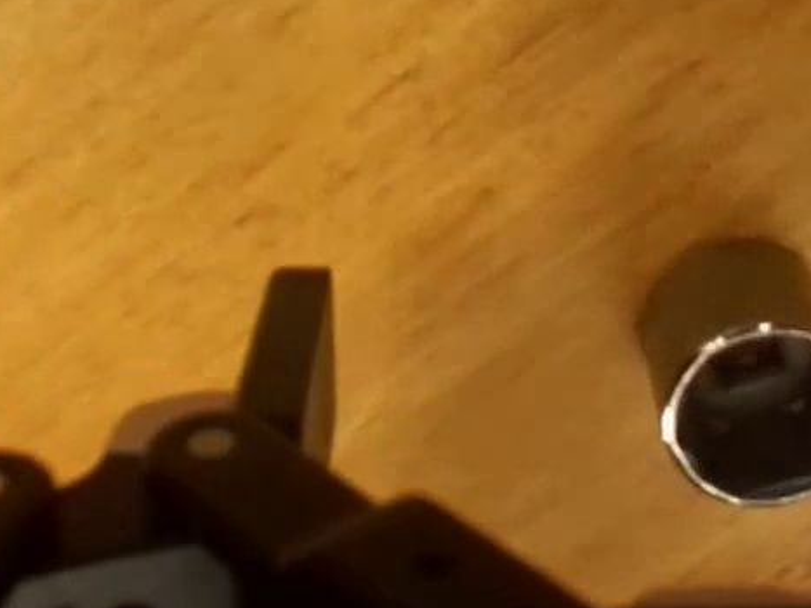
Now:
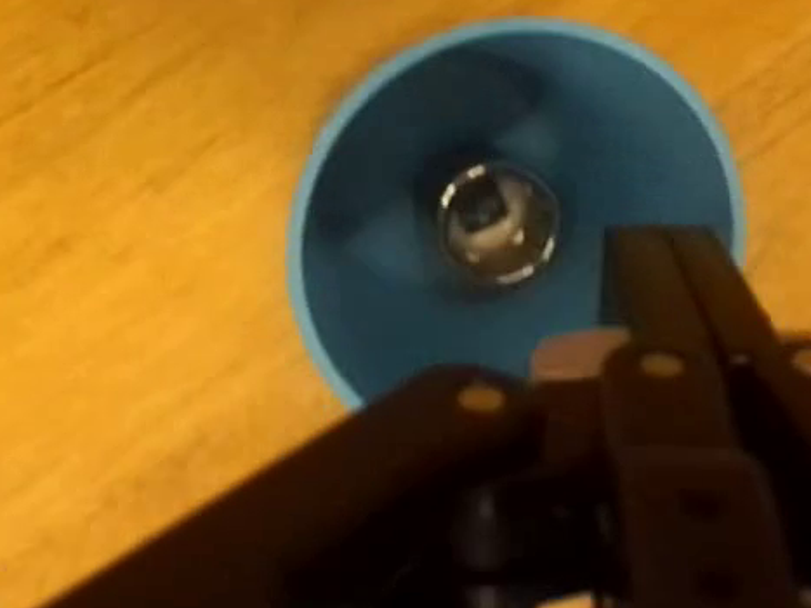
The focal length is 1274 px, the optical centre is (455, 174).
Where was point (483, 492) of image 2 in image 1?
on the gripper
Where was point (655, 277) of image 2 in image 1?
on the gripper
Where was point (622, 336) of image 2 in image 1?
on the gripper
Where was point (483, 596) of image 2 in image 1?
on the gripper
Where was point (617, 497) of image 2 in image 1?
on the gripper
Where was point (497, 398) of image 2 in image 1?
on the gripper
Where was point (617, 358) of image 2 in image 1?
on the gripper
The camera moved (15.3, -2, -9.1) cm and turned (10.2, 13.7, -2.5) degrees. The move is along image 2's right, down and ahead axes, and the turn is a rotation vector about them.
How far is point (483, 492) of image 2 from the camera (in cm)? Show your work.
Same point in image 1: it moves with the camera, so can't triangulate
Depth by eye ~ 11.6 cm
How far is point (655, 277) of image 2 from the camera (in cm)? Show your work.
Same point in image 1: it moves with the camera, so can't triangulate
Depth by eye ~ 15.2 cm
